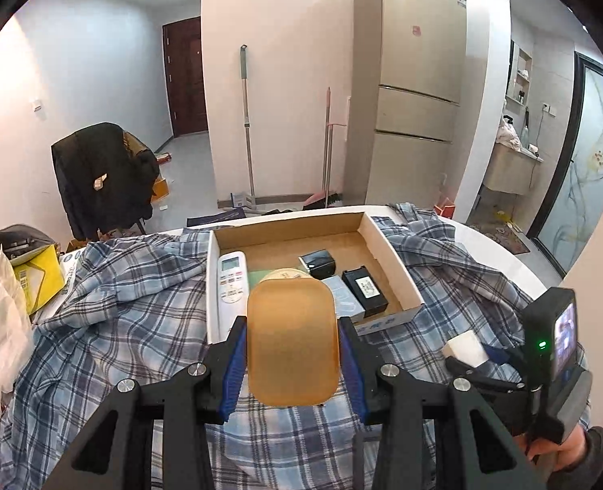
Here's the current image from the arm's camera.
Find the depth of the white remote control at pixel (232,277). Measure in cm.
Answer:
It's roughly 30.1 centimeters from the lens.
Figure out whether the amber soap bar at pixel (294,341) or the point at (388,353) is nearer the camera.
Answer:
The amber soap bar at pixel (294,341), it seems.
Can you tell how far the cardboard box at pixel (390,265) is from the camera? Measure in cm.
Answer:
The depth is 32.6 centimeters.
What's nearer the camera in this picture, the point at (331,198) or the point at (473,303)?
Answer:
The point at (473,303) is closer to the camera.
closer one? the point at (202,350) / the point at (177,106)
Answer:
Looks like the point at (202,350).
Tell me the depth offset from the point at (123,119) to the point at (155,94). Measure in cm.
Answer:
Around 73.3 centimeters deeper.
